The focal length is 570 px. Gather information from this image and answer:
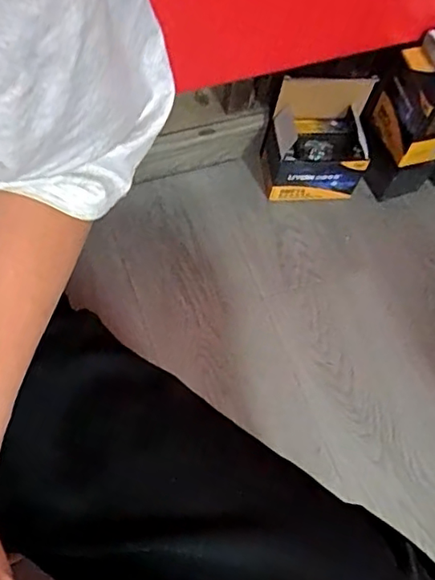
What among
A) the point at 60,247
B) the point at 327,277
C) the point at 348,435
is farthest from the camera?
the point at 327,277

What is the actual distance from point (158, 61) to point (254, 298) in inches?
25.85

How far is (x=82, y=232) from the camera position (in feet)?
1.04

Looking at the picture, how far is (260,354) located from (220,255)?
186 mm

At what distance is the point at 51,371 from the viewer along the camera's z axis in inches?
13.49

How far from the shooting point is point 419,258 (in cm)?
100.9

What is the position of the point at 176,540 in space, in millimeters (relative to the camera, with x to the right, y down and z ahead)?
(-23, 136, 299)

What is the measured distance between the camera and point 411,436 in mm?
854

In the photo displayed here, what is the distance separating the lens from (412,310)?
0.97m

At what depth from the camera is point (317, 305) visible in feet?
3.13

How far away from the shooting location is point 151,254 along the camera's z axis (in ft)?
3.14

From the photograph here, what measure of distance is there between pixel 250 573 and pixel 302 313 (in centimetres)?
67.7

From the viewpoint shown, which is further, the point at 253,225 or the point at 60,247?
the point at 253,225

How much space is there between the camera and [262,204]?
1.01 meters

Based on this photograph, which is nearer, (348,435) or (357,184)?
(348,435)

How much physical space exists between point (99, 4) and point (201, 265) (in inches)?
29.76

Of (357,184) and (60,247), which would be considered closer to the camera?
(60,247)

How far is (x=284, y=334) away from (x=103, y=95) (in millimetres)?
713

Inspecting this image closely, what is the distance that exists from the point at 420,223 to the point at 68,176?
2.779 feet

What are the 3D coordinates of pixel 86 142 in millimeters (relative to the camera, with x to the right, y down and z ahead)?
(-61, -67, 266)

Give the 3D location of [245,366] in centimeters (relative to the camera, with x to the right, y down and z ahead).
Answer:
(4.3, 12.4, 90.7)

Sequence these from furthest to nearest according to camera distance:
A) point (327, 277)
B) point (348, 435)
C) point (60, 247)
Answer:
1. point (327, 277)
2. point (348, 435)
3. point (60, 247)

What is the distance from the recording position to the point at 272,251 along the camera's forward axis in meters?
0.98
